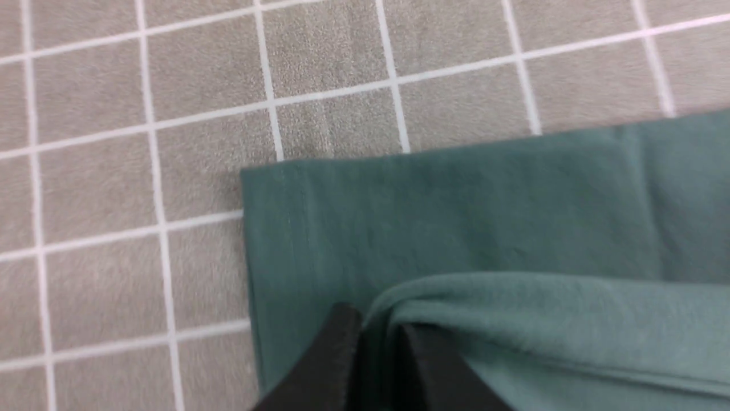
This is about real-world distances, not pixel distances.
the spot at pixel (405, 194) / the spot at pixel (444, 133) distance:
0.027 m
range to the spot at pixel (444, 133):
0.176 m
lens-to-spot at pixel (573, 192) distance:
0.161 m
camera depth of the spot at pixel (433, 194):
0.167 m
